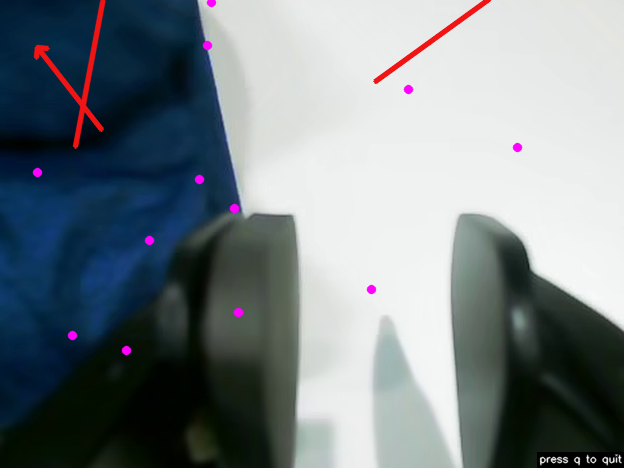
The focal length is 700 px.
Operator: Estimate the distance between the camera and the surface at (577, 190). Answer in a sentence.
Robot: The image puts the surface at (577, 190) at a depth of 18.2 centimeters.
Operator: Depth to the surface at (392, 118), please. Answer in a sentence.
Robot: The camera sees the surface at (392, 118) at a depth of 19.5 centimeters.
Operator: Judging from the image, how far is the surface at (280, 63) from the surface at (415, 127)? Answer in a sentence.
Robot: A straight line from the surface at (280, 63) to the surface at (415, 127) would be 4.2 centimeters long.
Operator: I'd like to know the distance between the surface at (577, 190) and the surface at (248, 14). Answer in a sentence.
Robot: The actual distance between the surface at (577, 190) and the surface at (248, 14) is close to 10.4 centimeters.
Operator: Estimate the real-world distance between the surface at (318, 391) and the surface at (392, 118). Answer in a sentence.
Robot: The Euclidean distance from the surface at (318, 391) to the surface at (392, 118) measures 7.7 centimeters.
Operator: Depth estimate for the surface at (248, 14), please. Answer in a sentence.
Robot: From the lens, the surface at (248, 14) is about 20.9 centimeters away.
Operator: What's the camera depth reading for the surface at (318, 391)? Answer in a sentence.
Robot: The depth of the surface at (318, 391) is 18.3 centimeters.
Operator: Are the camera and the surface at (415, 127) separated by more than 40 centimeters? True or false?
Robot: False.
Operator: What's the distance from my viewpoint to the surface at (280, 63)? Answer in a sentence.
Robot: The surface at (280, 63) is at a depth of 20.4 centimeters.
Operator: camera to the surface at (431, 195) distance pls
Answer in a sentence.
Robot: The estimated depth of the surface at (431, 195) from the camera is 18.9 centimeters.
